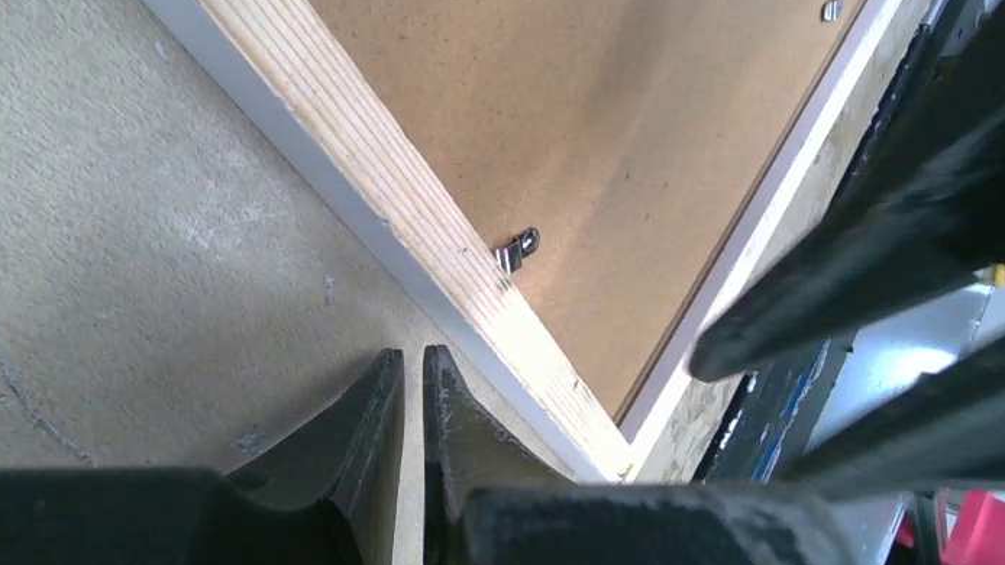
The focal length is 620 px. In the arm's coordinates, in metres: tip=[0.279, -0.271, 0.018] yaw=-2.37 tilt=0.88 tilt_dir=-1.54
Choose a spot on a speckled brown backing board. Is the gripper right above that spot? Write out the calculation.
Speckled brown backing board: pixel (590, 44)
Where the gripper would land: (403, 352)
Gap right in the picture: about 0.054 m
Gap up in the picture: about 0.074 m
Picture right, in the arm's axes = (cos(yaw), sin(yaw)) = (cos(-2.37), sin(-2.37)) = (-0.717, -0.697)
Picture up, in the arm's axes = (-sin(yaw), cos(yaw)) = (0.697, -0.717)
Move = gap right * picture right + gap up * picture up = 0.054 * (-0.717, -0.697) + 0.074 * (0.697, -0.717) = (0.013, -0.091) m
Target = tip + move = (0.279, -0.271) + (0.013, -0.091) = (0.292, -0.362) m
Length of the move = sqrt(0.013^2 + (-0.091)^2) = 0.092 m
Lined up (within 0.02 m)? 0.092 >= 0.02, so no
